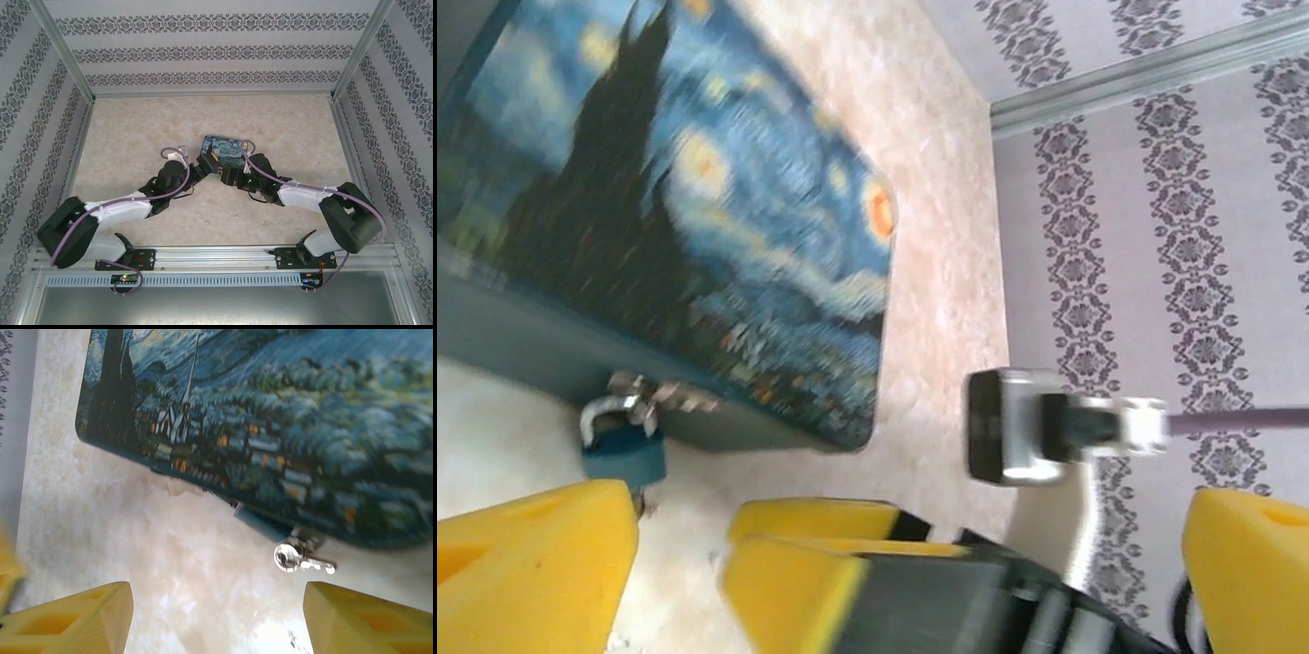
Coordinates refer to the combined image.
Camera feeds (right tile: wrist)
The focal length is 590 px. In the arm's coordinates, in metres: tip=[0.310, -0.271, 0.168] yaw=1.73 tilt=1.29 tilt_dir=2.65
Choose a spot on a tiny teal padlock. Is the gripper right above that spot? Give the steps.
Tiny teal padlock: pixel (629, 454)
Where the gripper would land: (576, 521)
Gap right in the image ≈ 0.048 m
Gap up in the image ≈ 0.024 m
Image right, in the arm's axes = (cos(yaw), sin(yaw)) = (cos(1.73), sin(1.73)) = (-0.159, 0.987)
Image up, in the arm's axes = (-sin(yaw), cos(yaw)) = (-0.987, -0.159)
Move = gap right × image right + gap up × image up = 0.048 × (-0.159, 0.987) + 0.024 × (-0.987, -0.159) = (-0.031, 0.044) m
Goal = tip + move = (0.310, -0.271) + (-0.031, 0.044) = (0.279, -0.227) m
Distance to move = √((-0.031)² + 0.044²) = 0.054 m
Lined up (within 0.02 m)? 0.054 ≥ 0.02, so no
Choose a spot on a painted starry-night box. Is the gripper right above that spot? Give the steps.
Painted starry-night box: pixel (662, 192)
Where the gripper would land: (576, 521)
Gap right in the image ≈ 0.002 m
Gap up in the image ≈ 0.085 m
Image right, in the arm's axes = (cos(yaw), sin(yaw)) = (cos(1.73), sin(1.73)) = (-0.159, 0.987)
Image up, in the arm's axes = (-sin(yaw), cos(yaw)) = (-0.987, -0.159)
Move = gap right × image right + gap up × image up = 0.002 × (-0.159, 0.987) + 0.085 × (-0.987, -0.159) = (-0.084, -0.012) m
Goal = tip + move = (0.310, -0.271) + (-0.084, -0.012) = (0.226, -0.283) m
Distance to move = √((-0.084)² + (-0.012)²) = 0.085 m
Lined up (within 0.02 m)? 0.085 ≥ 0.02, so no
